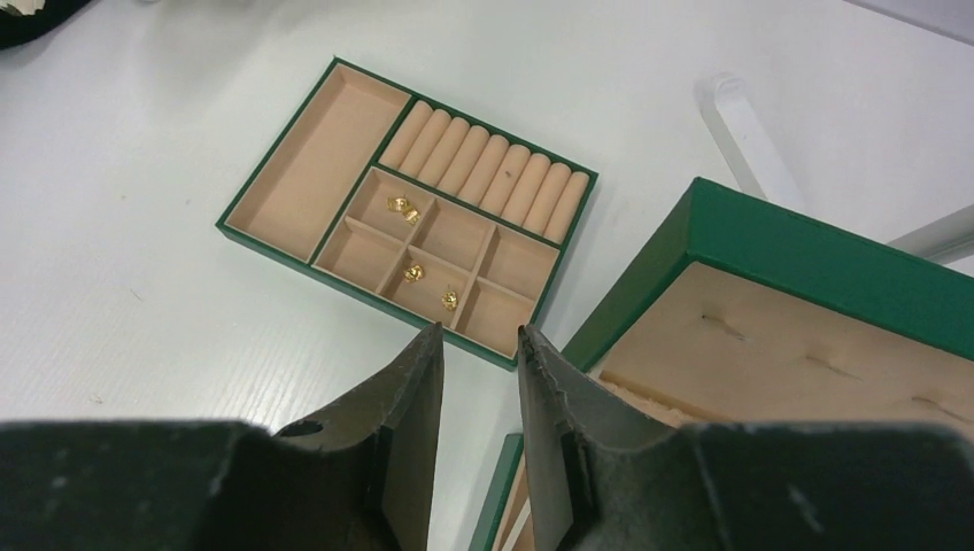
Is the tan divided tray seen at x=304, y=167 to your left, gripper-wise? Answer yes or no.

Yes

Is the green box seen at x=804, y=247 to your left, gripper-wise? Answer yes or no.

No

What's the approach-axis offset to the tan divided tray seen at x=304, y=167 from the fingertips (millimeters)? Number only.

211

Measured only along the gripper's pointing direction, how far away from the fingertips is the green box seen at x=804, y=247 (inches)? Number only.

0.4

